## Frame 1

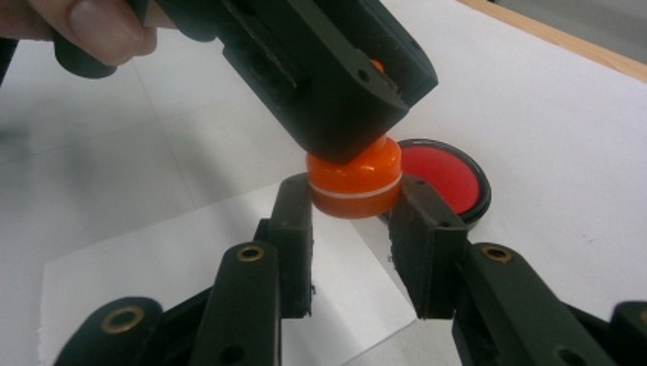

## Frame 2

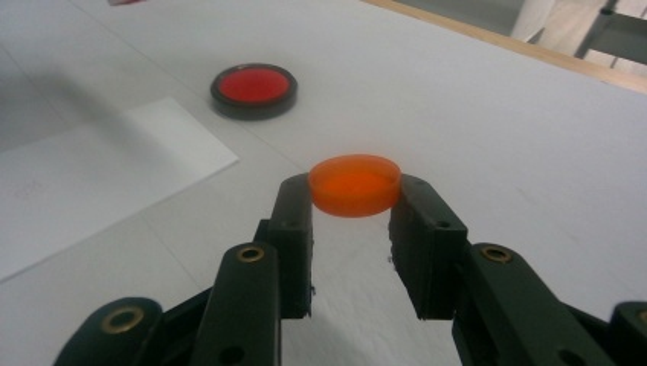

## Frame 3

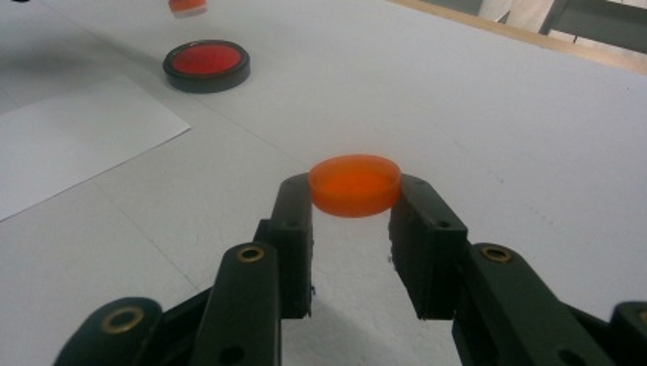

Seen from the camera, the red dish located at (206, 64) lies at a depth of 26.4cm.
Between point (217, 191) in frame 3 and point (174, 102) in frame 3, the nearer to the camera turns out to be point (217, 191) in frame 3.
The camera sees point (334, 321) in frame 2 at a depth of 14.7cm.
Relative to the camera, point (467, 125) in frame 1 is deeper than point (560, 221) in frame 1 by 5.9cm.
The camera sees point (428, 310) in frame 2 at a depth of 7.4cm.
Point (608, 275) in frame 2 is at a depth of 16.8cm.
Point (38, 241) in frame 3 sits 16.1cm from the camera.
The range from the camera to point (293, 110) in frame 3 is 24.5cm.
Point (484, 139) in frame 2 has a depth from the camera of 24.5cm.
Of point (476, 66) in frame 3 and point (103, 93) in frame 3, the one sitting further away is point (476, 66) in frame 3.
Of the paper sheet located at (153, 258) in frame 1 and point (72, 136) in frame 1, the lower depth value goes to the paper sheet located at (153, 258) in frame 1.
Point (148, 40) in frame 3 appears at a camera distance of 31.8cm.
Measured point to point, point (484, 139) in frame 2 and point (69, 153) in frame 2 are 28.9cm apart.
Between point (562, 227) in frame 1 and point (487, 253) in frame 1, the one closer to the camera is point (487, 253) in frame 1.
